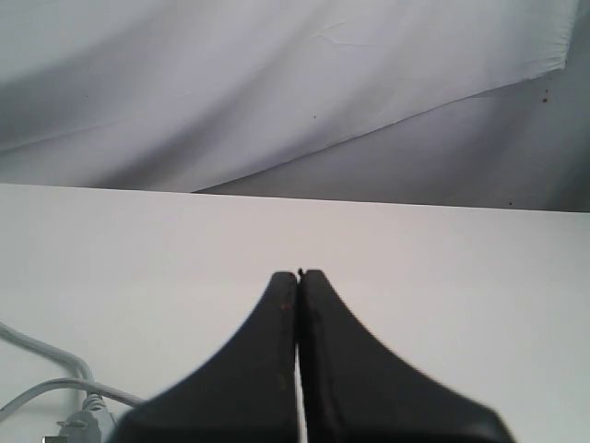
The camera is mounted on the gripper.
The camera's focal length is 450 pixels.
Seen from the camera, of the surface at <122, 284> and the surface at <201, 217> the further one is the surface at <201, 217>.
Of the surface at <201, 230> and the surface at <549, 402>, the camera is farther from the surface at <201, 230>.
The surface at <284, 251> has a depth from the camera of 22.1 inches.
